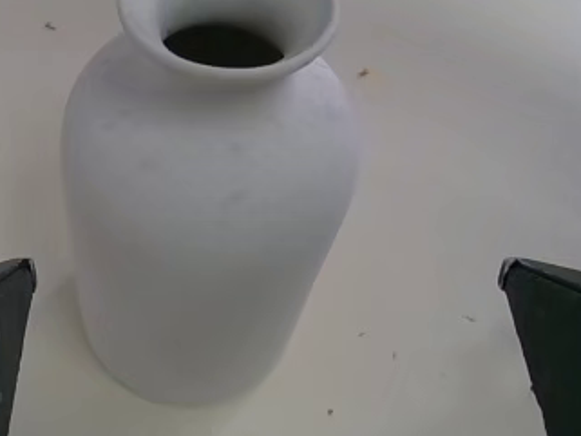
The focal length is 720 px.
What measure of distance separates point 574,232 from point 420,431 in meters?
0.12

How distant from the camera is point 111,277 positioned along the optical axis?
0.18 meters

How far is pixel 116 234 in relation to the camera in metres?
0.16

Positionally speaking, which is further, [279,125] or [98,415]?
[98,415]

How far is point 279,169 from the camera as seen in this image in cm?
15.7

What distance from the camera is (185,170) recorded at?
150 mm

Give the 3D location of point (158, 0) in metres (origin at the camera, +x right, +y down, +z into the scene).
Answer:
(-0.029, -0.047, 0.153)

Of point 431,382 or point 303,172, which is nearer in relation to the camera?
point 303,172

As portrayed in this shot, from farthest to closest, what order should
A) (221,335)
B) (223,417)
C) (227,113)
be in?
(223,417) > (221,335) > (227,113)

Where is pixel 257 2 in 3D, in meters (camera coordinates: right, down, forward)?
(-0.008, -0.049, 0.164)

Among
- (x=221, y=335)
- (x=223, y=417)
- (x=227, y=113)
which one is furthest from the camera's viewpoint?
(x=223, y=417)

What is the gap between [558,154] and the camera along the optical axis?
33.3 centimetres

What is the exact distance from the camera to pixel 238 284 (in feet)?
0.56

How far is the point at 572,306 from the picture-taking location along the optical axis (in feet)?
0.30

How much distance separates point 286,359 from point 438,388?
54 millimetres

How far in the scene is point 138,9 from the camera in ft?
0.48

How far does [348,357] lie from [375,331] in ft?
0.05

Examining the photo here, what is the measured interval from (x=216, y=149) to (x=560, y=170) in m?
0.22

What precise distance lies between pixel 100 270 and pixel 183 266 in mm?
29

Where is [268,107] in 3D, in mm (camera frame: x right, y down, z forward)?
(-5, -23, 151)

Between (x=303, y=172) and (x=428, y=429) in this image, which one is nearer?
(x=303, y=172)

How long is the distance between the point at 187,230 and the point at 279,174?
0.02 meters

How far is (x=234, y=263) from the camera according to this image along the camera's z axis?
6.50 inches
